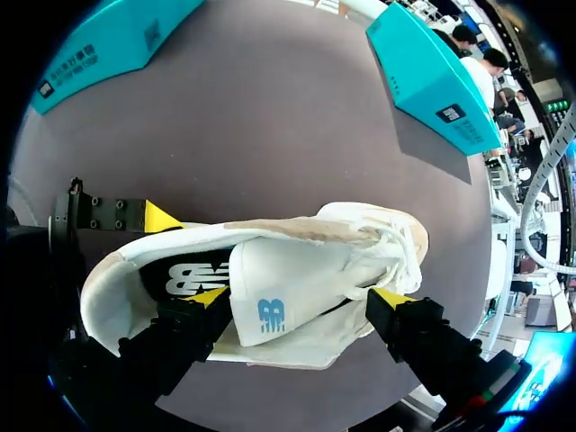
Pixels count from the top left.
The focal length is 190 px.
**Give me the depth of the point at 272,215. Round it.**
About 18 centimetres from the camera.

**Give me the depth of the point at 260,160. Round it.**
About 18 centimetres from the camera.

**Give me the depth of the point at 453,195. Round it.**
About 32 centimetres from the camera.

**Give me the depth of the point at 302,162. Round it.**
About 20 centimetres from the camera.

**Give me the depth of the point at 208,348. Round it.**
About 7 centimetres from the camera.

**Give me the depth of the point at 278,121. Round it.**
About 19 centimetres from the camera.

